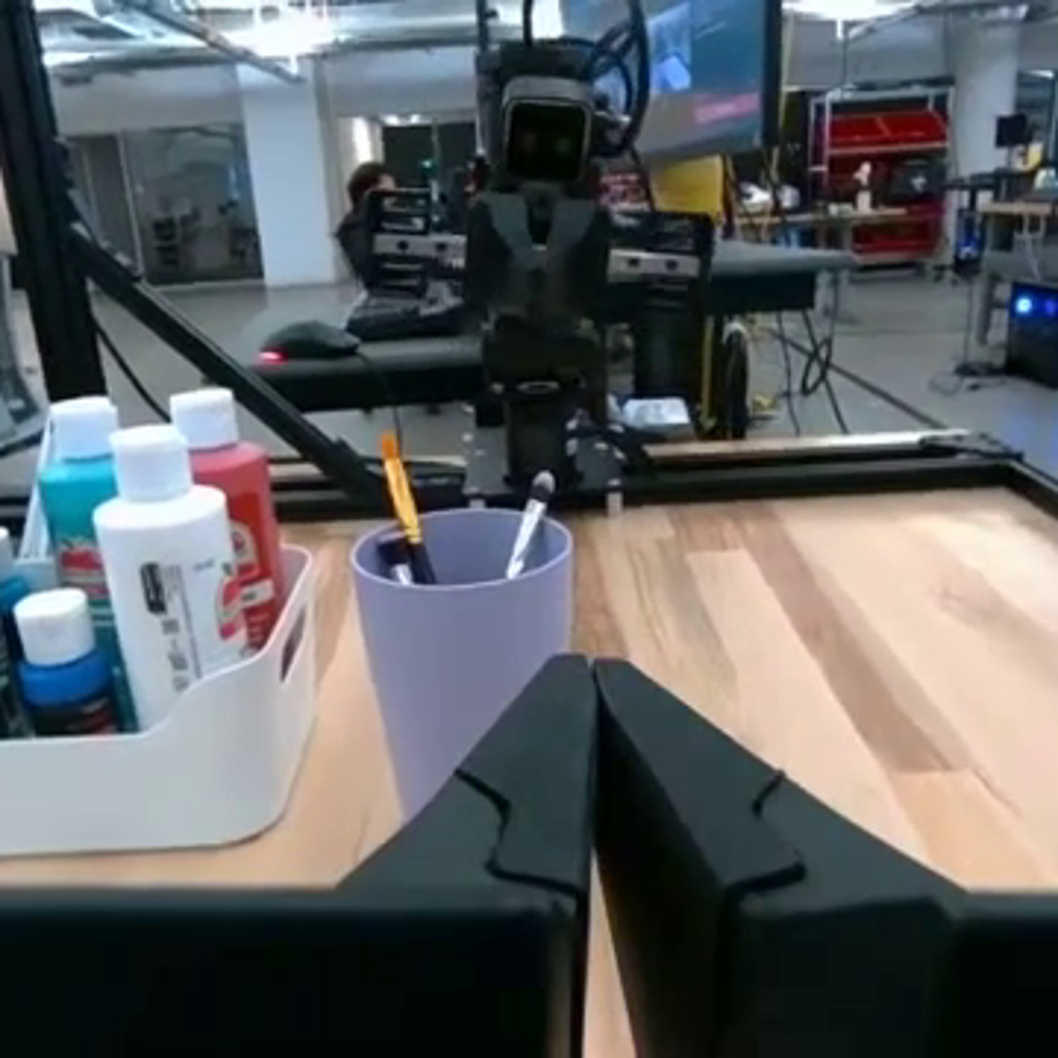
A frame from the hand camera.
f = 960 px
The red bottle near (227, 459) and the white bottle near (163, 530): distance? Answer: About 74 mm
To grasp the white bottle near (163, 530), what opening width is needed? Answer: About 46 mm
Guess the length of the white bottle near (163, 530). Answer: About 96 mm
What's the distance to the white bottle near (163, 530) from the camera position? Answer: About 349 mm
